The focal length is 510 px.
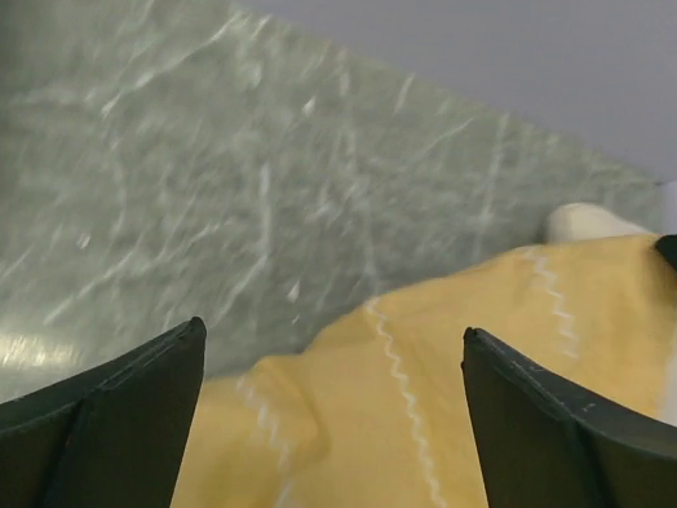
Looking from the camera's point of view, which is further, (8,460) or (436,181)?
(436,181)

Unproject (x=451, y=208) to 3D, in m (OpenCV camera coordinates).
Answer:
(0.130, -0.052, 0.582)

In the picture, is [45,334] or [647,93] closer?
[45,334]

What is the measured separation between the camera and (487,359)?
0.404 feet

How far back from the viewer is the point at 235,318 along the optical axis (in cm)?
43.0

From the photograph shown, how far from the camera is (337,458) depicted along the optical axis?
30.5 centimetres

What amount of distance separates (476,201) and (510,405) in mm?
524

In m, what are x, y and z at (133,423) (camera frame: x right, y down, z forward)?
(-0.042, 0.035, 0.103)

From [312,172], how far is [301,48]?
0.461ft

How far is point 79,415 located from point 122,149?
0.389 m

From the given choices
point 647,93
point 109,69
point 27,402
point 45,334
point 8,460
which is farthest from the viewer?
point 647,93

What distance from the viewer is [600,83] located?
1.976 feet

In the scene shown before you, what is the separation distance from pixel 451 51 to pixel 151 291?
1.349 ft

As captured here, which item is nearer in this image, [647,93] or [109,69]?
[109,69]

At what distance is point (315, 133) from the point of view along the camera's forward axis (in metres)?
0.522

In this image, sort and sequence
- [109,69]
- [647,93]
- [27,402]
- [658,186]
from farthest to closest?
[658,186], [647,93], [109,69], [27,402]

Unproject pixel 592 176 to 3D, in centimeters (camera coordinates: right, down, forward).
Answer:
(36.9, -11.2, 72.4)

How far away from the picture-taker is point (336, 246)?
0.499 metres

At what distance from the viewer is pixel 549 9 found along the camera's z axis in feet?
1.657

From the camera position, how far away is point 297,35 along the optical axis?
544 mm

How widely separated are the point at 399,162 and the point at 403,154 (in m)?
0.012

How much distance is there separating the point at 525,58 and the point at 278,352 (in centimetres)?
42.8

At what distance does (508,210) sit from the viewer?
2.051 ft
